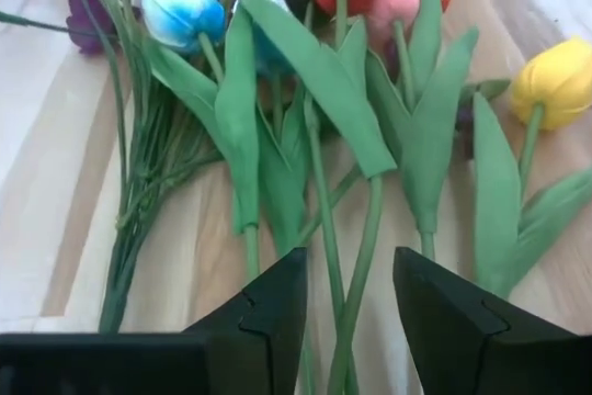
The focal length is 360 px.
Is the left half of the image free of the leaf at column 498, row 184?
yes
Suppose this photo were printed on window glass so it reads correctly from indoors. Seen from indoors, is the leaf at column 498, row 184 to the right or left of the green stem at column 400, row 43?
right
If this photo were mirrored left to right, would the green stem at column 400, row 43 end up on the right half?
no
